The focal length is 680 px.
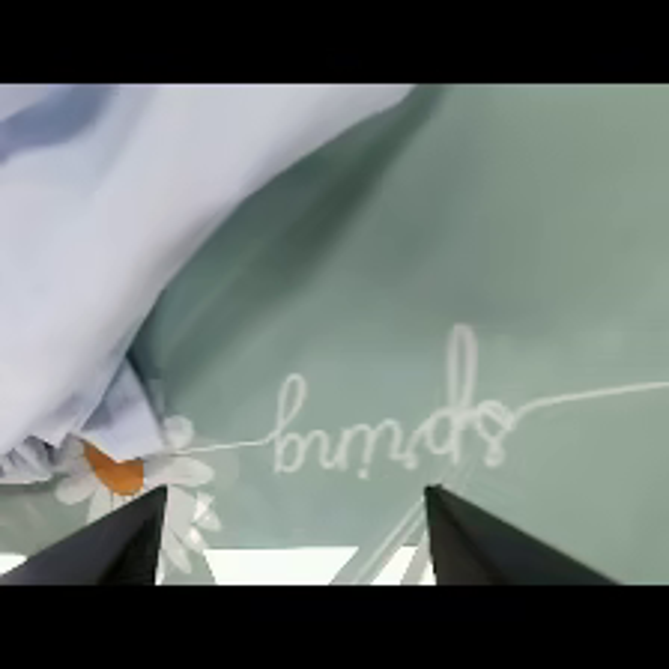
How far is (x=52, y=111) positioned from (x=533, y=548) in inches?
8.59

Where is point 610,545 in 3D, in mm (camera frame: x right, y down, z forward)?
(97, 52, 207)

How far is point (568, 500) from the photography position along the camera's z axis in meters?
0.209

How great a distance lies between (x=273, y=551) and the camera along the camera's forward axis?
11.45 inches

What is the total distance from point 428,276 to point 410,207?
2.1cm

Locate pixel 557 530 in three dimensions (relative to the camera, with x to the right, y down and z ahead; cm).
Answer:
(8.4, 5.0, 21.5)

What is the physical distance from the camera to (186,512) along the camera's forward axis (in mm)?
313

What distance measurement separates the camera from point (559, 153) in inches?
6.87

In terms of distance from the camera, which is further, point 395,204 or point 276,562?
point 276,562

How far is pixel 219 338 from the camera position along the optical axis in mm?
263

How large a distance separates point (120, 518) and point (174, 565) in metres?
0.176

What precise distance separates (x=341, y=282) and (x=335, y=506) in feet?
0.295

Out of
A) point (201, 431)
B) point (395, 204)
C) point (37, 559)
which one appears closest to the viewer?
point (37, 559)

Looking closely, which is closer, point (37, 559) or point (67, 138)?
point (37, 559)

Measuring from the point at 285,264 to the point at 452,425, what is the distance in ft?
0.254

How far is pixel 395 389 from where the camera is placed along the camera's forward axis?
0.228 m

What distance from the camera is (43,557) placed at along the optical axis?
14.3cm

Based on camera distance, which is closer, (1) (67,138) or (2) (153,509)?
(2) (153,509)

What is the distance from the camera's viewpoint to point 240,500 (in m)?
0.291

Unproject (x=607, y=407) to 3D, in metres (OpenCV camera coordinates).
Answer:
(0.089, 0.010, 0.192)

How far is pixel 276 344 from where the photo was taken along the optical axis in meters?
0.249

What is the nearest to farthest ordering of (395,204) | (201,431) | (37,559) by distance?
(37,559) → (395,204) → (201,431)
